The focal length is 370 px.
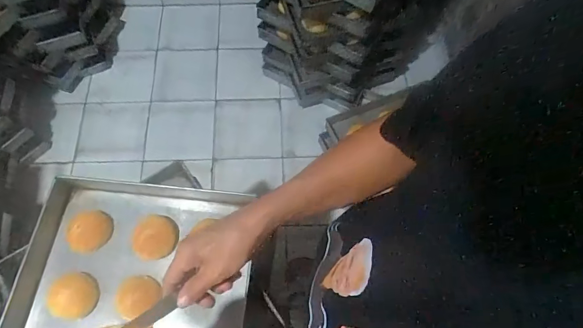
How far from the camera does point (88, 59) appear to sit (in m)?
1.695

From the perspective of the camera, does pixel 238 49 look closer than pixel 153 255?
No

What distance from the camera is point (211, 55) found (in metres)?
1.862

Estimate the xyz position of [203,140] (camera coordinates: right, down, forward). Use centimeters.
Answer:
(-44.4, -12.0, 184.0)

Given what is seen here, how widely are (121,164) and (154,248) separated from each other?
1.006 m

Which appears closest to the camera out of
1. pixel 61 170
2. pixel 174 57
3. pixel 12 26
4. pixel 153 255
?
pixel 153 255

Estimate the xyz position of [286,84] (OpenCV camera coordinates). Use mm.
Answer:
(-27, -378, 1757)

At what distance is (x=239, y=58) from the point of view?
1.858 meters

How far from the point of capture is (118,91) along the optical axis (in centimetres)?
174.9

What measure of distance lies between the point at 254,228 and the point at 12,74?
1.538 m

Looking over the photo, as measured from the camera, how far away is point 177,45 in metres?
2.113

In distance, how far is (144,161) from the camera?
1.617 metres

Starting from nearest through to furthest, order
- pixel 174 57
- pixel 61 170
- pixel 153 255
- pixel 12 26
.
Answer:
1. pixel 153 255
2. pixel 12 26
3. pixel 61 170
4. pixel 174 57

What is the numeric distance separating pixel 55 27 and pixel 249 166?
39.38 inches

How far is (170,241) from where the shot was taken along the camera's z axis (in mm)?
770

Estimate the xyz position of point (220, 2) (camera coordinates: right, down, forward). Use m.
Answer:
(-0.393, -0.894, 2.020)

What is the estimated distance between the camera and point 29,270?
78.1 centimetres

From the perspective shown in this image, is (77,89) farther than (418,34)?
Yes

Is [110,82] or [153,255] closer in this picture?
[153,255]

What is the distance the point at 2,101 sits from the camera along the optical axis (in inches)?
54.94

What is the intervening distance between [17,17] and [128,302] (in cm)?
127.7

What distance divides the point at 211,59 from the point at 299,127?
1.903 feet

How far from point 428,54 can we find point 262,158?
95.1cm
